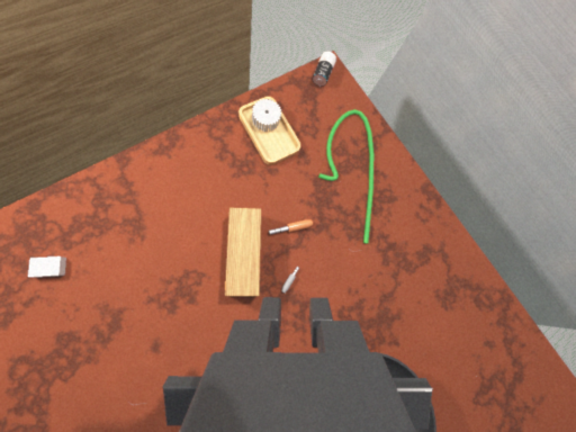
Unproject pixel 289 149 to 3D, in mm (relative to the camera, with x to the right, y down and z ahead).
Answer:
(3, -106, 477)

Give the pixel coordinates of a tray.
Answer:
[271,141]

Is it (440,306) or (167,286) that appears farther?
(440,306)

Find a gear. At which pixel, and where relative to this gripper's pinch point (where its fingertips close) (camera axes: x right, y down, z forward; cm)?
(266, 115), offset (-3.8, -20.8, 28.8)

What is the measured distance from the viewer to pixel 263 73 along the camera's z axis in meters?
1.384

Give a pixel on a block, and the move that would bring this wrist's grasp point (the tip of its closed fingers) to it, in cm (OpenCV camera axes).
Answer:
(243,252), offset (-6.2, -0.6, 22.1)

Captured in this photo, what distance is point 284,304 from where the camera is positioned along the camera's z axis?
16.68 inches

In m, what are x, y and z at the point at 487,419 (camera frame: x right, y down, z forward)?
(0.284, 0.289, 0.428)

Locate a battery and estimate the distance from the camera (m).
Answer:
[324, 69], 0.494 m

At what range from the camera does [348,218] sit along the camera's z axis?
1.534 ft

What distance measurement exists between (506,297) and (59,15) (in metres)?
0.864

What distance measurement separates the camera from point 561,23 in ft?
1.521

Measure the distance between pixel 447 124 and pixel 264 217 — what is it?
0.557 metres

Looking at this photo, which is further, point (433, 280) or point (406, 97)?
point (406, 97)

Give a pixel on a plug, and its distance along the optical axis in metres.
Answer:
[293, 226], 0.439 metres

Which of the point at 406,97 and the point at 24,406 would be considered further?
the point at 406,97

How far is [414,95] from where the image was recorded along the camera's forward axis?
0.769 m

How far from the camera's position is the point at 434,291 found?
0.461m

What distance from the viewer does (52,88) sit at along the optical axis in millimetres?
608

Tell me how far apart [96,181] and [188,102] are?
21.76 inches

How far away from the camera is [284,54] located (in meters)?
1.424

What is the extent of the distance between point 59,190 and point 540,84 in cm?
79.3
